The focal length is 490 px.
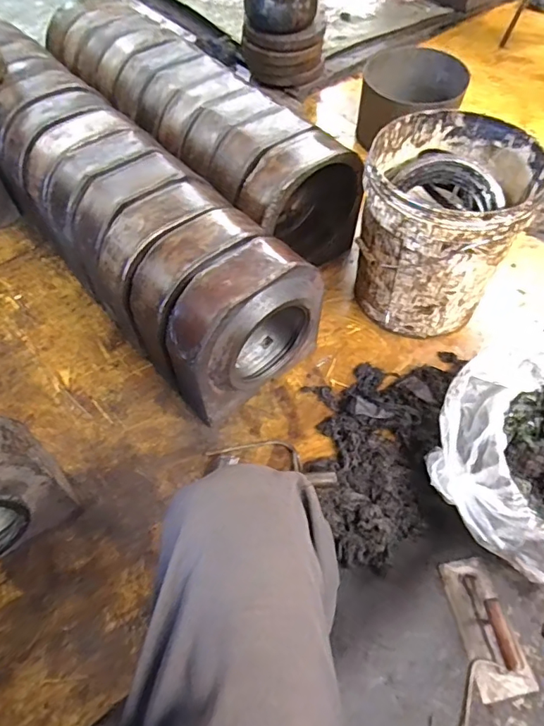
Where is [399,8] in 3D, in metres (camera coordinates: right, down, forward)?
(0.501, -1.391, 1.937)

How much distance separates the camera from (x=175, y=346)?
0.815 metres

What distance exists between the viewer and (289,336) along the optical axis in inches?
39.50

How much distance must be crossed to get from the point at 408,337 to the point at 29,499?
2.598 feet

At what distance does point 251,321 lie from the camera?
2.551 feet

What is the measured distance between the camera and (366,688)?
0.735m

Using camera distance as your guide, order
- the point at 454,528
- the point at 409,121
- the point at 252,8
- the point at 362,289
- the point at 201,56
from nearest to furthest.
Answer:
the point at 454,528 → the point at 409,121 → the point at 362,289 → the point at 201,56 → the point at 252,8

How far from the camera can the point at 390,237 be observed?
35.81 inches

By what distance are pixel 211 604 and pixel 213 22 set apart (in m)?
2.226

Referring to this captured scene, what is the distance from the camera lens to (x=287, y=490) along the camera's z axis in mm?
406

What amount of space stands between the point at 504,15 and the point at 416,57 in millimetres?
1008

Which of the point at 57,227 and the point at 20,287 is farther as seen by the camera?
the point at 20,287

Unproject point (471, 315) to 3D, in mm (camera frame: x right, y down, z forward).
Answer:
(442, -106, 1097)

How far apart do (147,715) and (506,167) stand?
105.7 centimetres

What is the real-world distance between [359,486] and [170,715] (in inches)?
21.44

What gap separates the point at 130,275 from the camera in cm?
84.2

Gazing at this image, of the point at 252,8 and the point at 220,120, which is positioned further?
the point at 252,8

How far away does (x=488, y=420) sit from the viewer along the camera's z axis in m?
0.778

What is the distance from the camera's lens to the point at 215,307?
2.470 feet

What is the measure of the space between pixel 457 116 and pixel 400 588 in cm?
89.3

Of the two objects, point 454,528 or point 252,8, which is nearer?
point 454,528

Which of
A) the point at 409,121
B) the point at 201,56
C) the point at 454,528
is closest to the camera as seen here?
the point at 454,528

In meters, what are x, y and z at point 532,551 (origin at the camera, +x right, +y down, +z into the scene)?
(0.386, 0.279, 0.732)
